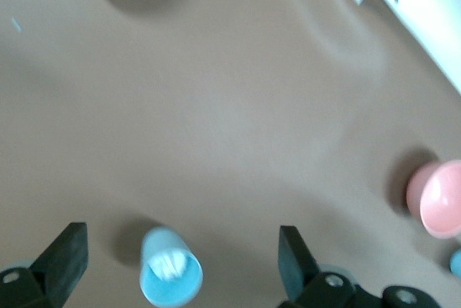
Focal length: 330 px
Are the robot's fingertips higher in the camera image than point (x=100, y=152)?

No.

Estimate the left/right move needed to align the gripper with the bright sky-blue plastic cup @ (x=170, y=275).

1.3 inches to the left.

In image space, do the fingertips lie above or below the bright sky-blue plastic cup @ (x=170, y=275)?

Above.

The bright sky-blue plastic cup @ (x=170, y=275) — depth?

Approx. 16.0 inches.

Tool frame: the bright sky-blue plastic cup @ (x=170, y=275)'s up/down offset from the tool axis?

6.1 inches down.

